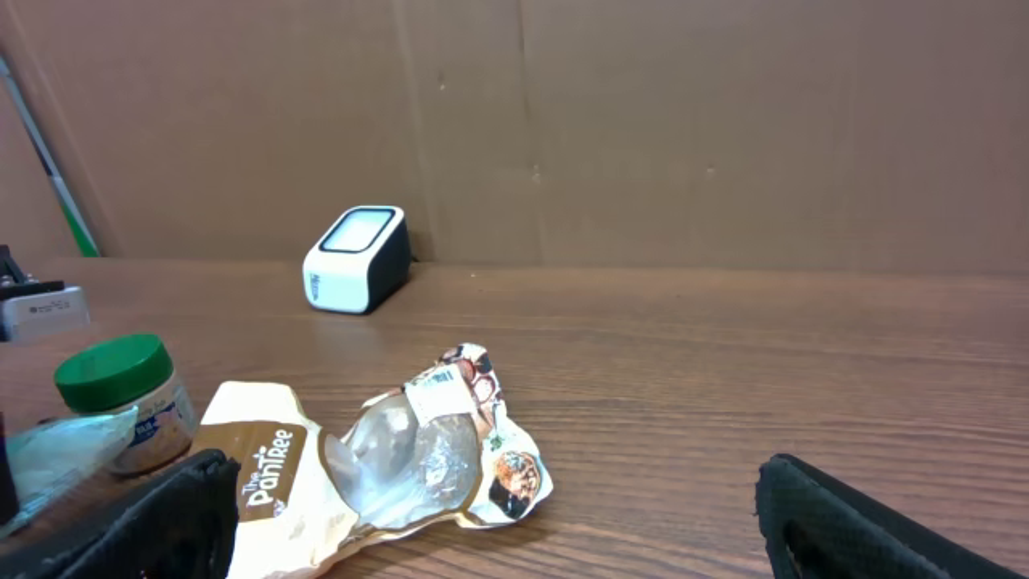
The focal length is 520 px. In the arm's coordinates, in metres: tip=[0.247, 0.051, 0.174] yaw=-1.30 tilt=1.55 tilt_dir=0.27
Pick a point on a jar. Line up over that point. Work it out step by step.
Jar: at (119, 375)
Going straight down, the gripper lands: below the image
Error right in the image ≈ -0.278 m
Error up in the image ≈ 0.218 m
Image right, in the arm's axes = (cos(yaw), sin(yaw)) = (cos(-1.30), sin(-1.30)) = (0.267, -0.964)
Image up, in the arm's axes = (-sin(yaw), cos(yaw)) = (0.964, 0.267)
Move = error right × image right + error up × image up = -0.278 × (0.267, -0.964) + 0.218 × (0.964, 0.267) = (0.136, 0.326) m
New position = tip + move = (0.247, 0.051) + (0.136, 0.326) = (0.383, 0.377) m
Length of the move = √(0.136² + 0.326²) = 0.353 m
Lined up before the move (within 0.02 m)? 0.353 ≥ 0.02, so no
